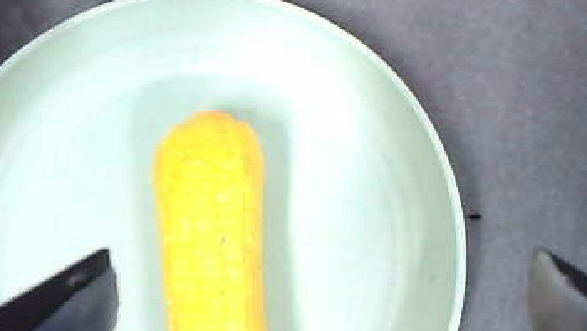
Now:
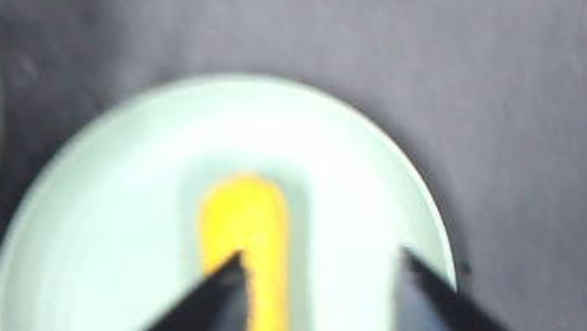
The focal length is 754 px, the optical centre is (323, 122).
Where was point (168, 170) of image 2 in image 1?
[117, 99]
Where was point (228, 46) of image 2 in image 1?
out of view
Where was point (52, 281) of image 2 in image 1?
out of view
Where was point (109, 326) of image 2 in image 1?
hidden
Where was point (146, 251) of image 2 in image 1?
[92, 198]
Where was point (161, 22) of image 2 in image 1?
out of view
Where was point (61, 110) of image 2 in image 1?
out of view
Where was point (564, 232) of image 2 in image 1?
out of view
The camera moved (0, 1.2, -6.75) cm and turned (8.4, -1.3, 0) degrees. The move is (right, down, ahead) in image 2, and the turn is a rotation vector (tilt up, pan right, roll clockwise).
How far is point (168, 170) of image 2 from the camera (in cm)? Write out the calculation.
Same point in image 1: (117, 99)
Lens distortion: small
With the camera's turn undone = (117, 99) rotated by (-8.4, 1.3, 0) degrees = (134, 210)
Parallax in y = 210 - 170 = 40 px
Pixels from centre = 210 - 122 = 88 px
Depth = (focal length * move down - pixels from centre * move ahead) / parallax = (754 * 1.2 - 88 * (-6.75)) / 40 = (904.8 - (-594)) / 40 = 1498.8 / 40 = 37.5 cm
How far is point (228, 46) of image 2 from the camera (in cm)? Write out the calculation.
Same point in image 1: out of view, so can't triangulate
Estimated depth: about 41.2 cm
